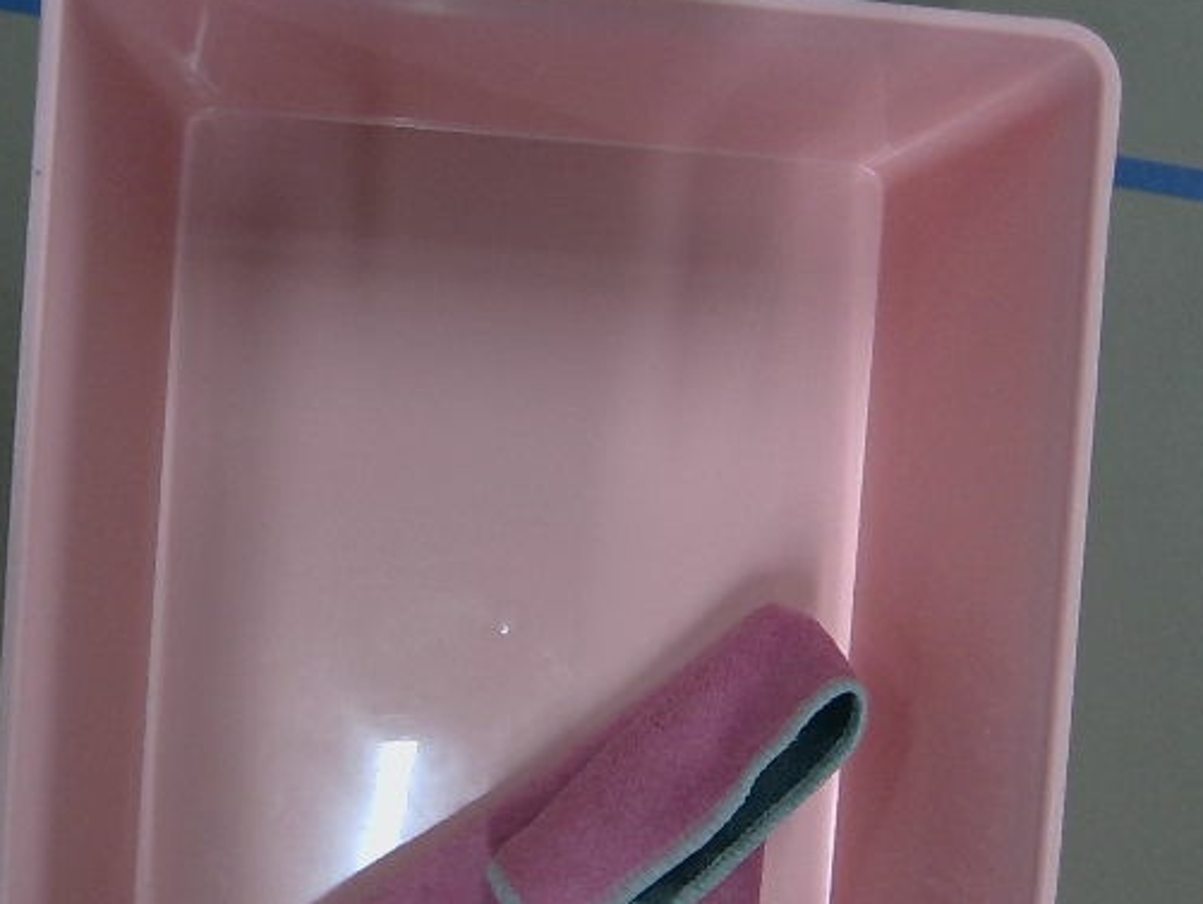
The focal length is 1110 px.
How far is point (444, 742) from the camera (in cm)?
35.1
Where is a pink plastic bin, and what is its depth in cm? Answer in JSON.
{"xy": [502, 327], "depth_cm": 34.9}
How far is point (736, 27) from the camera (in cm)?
26.4
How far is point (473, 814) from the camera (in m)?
0.352
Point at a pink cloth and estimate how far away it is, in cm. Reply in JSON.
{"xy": [597, 895], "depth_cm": 30.7}
